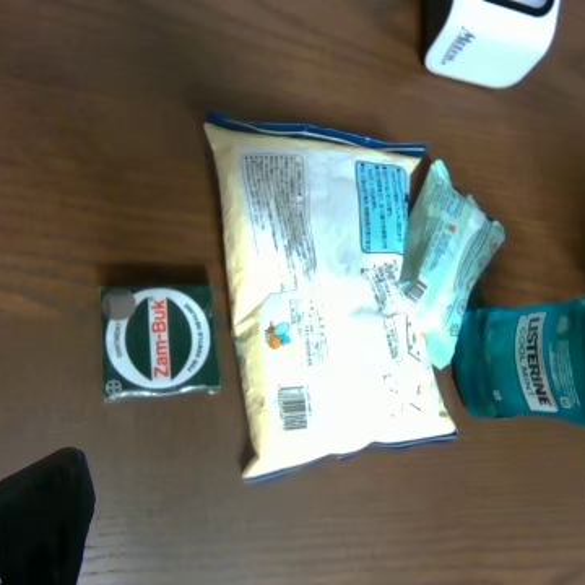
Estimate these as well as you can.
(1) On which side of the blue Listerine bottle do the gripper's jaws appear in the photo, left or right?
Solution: Left
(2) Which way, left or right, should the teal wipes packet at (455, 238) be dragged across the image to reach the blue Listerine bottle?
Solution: Right
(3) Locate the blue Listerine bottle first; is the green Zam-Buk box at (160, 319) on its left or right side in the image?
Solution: Left
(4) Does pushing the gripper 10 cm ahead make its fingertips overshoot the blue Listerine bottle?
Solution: No
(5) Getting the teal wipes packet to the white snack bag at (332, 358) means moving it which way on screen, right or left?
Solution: Left
